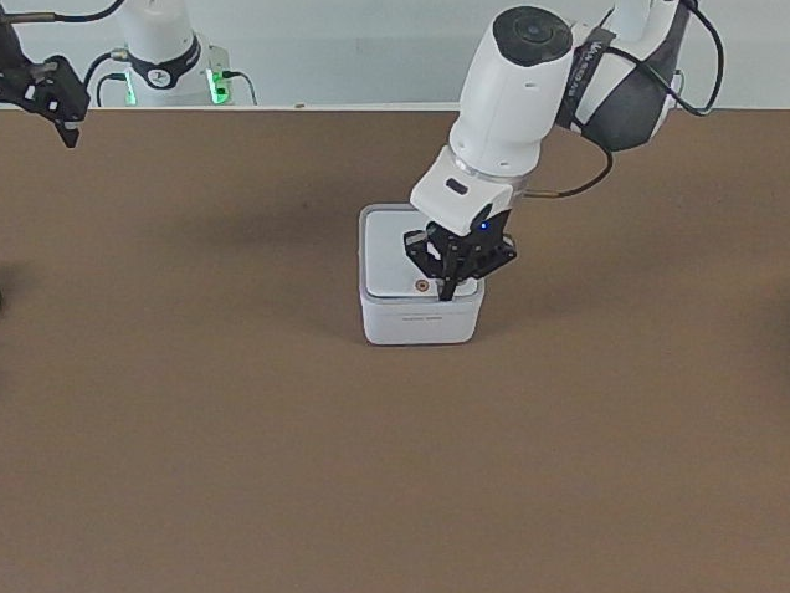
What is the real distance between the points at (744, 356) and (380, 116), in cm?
65.0
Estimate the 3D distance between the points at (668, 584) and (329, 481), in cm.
39.0
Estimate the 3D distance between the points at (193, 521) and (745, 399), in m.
0.687
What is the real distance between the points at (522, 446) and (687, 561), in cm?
21.6
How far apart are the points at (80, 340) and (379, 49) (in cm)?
119.6
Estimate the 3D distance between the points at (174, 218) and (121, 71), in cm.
39.3
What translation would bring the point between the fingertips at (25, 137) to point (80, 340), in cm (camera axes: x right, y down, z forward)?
-5.0, 22.5, 24.4
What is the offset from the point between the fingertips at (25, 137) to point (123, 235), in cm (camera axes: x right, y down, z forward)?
-2.9, 8.7, 34.3
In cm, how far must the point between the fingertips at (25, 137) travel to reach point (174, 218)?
37.1
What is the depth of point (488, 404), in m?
0.949
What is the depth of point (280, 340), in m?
0.999
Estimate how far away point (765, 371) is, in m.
0.982
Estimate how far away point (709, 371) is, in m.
0.979
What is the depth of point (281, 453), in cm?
90.7
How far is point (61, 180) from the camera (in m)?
1.146
